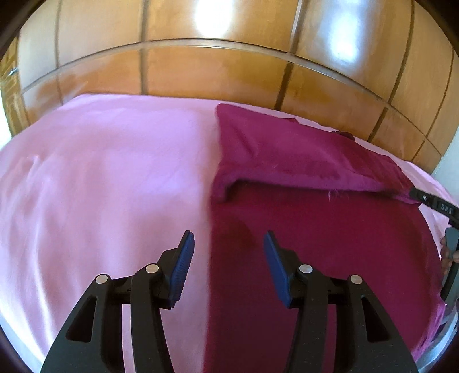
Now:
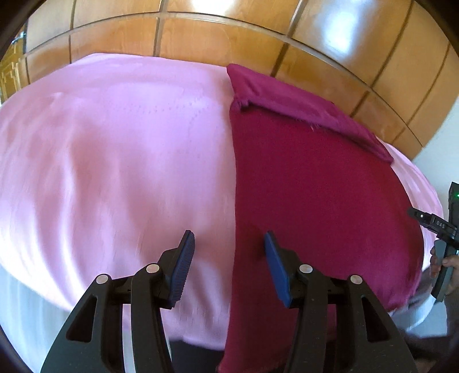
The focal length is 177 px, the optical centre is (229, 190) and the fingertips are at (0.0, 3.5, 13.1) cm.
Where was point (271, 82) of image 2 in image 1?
[273, 127]
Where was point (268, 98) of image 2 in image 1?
[267, 160]
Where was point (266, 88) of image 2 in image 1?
[265, 141]
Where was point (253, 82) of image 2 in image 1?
[247, 135]
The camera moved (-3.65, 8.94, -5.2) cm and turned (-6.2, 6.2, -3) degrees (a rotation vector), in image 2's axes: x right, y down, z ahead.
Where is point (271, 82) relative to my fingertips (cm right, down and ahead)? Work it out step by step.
In image 1: (273, 127)
Lens distortion: too large to triangulate
Estimated depth ≈ 26.0 cm
Right of the camera ≈ 7.3 cm
Down from the camera ≈ -18.8 cm
Offset = (right, down, depth) − fingertips = (7.3, -18.8, 26.0) − (0.0, 3.5, 13.1) = (7.3, -22.3, 12.9) cm
Would closing now pinch that exact spot? no
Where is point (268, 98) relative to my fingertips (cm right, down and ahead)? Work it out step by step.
In image 1: (267, 160)
Lens distortion: too large to triangulate
Estimated depth ≈ 22.6 cm
Right of the camera ≈ 5.6 cm
Down from the camera ≈ -13.2 cm
Offset = (right, down, depth) − fingertips = (5.6, -13.2, 22.6) − (0.0, 3.5, 13.1) = (5.6, -16.7, 9.5) cm
Would closing now pinch that exact spot? no
